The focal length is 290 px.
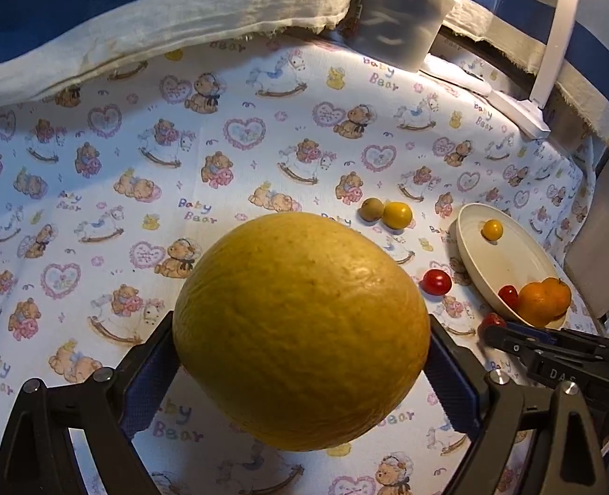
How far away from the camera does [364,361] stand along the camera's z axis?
66 mm

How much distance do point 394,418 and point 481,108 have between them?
297mm

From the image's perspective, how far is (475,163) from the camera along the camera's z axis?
0.947ft

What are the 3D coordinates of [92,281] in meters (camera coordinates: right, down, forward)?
(-0.150, 0.026, 0.165)

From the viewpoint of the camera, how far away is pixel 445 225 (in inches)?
12.61

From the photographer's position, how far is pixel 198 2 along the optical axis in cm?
11.9

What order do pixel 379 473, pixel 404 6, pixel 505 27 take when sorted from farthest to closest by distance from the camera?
pixel 505 27 → pixel 404 6 → pixel 379 473

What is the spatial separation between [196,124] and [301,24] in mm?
121

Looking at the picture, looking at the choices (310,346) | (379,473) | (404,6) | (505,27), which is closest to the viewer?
(310,346)

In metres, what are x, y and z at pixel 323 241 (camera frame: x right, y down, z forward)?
(0.005, -0.002, 0.077)

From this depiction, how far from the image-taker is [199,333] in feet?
0.239

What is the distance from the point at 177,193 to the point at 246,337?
0.697 ft

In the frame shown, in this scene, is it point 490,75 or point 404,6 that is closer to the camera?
point 404,6

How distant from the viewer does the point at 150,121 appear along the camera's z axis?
0.206m

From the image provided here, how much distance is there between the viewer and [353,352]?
65 mm

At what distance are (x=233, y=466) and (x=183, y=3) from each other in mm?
268

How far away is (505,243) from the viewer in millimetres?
321

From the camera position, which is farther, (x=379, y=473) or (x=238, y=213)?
(x=238, y=213)

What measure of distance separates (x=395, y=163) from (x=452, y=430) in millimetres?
249

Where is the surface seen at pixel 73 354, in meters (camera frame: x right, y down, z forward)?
(-0.143, 0.069, 0.128)

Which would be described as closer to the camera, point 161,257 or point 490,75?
point 161,257

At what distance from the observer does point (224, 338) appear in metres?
0.069

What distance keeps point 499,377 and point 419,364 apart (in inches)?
1.07
